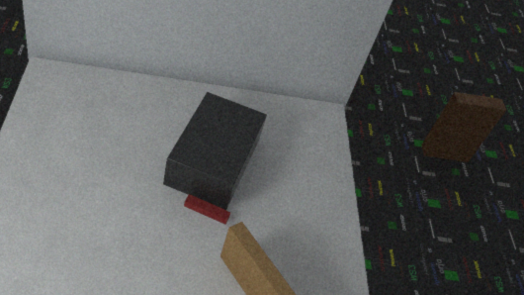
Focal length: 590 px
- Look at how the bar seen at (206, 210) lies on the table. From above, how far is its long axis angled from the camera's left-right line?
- 20 deg
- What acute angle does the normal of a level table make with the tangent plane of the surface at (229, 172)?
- 90 deg
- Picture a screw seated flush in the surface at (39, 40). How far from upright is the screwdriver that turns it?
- 90 deg
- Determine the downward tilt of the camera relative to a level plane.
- 46 deg
